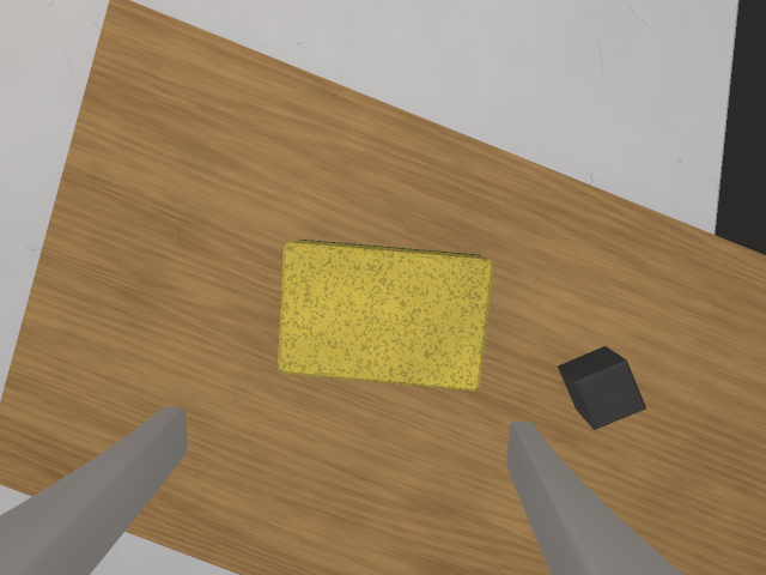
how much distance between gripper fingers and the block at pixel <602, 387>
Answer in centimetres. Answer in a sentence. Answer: The distance separating the block at pixel <602, 387> from the fingertips is 18.8 cm.
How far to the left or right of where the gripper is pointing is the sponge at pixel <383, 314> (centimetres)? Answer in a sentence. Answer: Lining my fingers up with the sponge at pixel <383, 314> takes a sideways move of 0.6 cm right.
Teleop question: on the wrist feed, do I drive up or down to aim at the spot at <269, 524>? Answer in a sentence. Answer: To face the spot at <269, 524> head-on, the arm should shift in its camera frame down.
